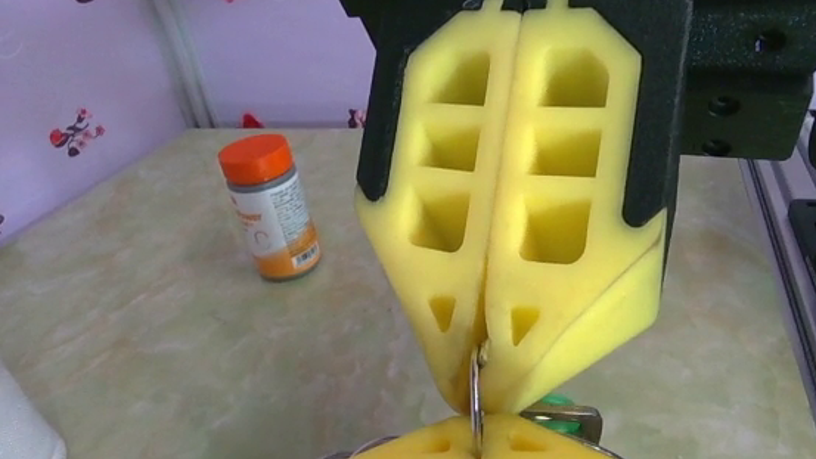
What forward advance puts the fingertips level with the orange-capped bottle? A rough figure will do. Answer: 316 millimetres
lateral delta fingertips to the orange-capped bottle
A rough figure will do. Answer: Left: 159 millimetres
